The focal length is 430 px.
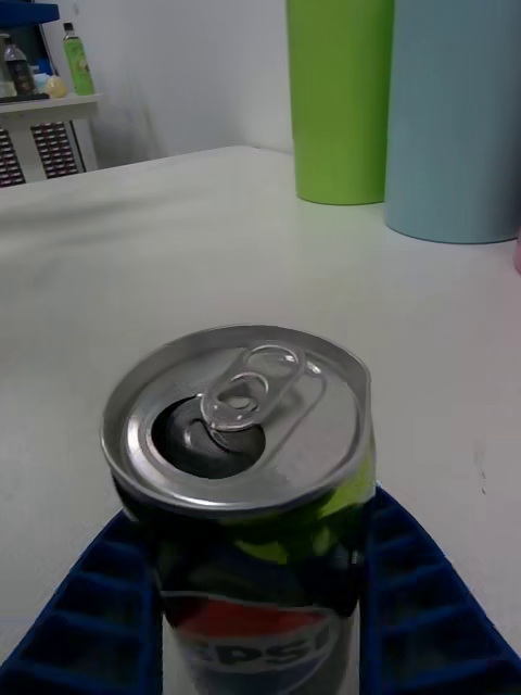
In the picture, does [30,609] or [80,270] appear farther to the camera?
[80,270]

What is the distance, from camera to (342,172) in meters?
0.509

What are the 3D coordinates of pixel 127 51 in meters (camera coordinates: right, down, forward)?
(-0.450, -1.047, 1.475)

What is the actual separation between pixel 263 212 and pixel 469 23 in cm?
27.9

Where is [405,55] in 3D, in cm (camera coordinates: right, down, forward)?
(12.7, -25.1, 35.8)

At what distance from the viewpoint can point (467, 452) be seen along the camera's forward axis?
0.195 meters

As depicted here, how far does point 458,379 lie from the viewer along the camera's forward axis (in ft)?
0.783

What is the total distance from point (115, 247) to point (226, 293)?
189 millimetres

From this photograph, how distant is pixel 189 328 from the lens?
0.310 metres

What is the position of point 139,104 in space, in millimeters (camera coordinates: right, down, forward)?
(-430, -908, 1559)

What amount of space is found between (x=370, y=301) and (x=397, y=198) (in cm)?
16.5

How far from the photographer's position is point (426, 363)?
0.832 ft

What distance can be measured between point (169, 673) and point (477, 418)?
173 millimetres

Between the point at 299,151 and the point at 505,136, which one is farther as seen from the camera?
the point at 299,151

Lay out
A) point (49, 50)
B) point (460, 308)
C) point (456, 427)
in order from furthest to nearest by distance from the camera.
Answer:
point (49, 50), point (460, 308), point (456, 427)

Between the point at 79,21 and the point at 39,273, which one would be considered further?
the point at 79,21

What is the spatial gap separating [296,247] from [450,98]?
0.177 m

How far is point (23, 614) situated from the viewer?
15.0cm

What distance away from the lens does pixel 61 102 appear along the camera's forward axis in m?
1.373

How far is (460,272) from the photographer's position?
1.153 ft

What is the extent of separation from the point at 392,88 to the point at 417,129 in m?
0.053

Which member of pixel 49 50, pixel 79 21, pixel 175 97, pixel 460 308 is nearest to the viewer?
pixel 460 308

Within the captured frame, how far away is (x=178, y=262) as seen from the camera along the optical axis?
0.418m
